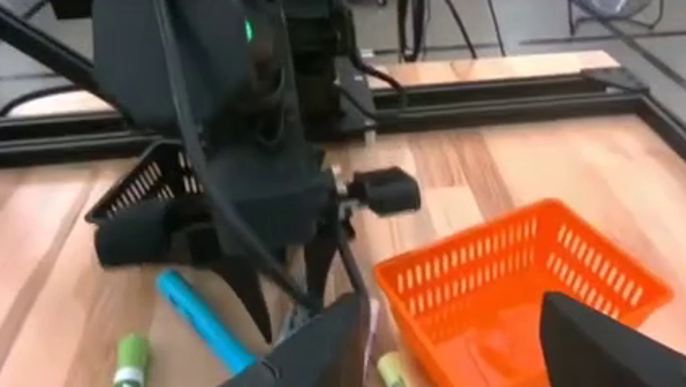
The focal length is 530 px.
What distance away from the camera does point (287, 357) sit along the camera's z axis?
77 millimetres

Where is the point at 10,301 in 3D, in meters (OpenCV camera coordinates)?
(-0.243, 0.081, 0.412)

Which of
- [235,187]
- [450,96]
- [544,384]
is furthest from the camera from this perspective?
[450,96]

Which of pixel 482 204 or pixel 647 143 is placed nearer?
pixel 482 204

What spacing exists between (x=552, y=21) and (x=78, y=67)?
3.209 m

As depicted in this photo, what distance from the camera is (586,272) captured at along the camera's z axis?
1.142ft

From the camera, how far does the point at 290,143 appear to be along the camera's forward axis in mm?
273

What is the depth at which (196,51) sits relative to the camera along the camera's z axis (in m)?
0.217

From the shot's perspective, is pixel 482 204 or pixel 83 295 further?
pixel 482 204

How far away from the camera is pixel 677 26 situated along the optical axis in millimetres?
3029

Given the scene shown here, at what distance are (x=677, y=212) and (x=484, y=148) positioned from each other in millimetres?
192

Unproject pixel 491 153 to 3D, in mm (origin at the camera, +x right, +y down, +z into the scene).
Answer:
(152, -41, 529)

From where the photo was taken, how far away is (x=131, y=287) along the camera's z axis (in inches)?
16.31

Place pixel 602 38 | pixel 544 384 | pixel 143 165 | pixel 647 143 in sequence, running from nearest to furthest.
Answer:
pixel 544 384, pixel 143 165, pixel 647 143, pixel 602 38

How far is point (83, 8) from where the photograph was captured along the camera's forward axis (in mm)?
890

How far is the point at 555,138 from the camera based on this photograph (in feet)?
1.783

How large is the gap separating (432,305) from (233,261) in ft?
0.446

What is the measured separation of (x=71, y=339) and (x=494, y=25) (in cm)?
320.1

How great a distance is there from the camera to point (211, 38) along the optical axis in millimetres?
215

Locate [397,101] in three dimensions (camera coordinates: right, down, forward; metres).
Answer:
(0.063, -0.104, 0.599)

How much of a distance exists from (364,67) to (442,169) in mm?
145

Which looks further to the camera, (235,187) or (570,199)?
(570,199)

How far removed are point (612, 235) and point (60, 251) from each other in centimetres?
45.5
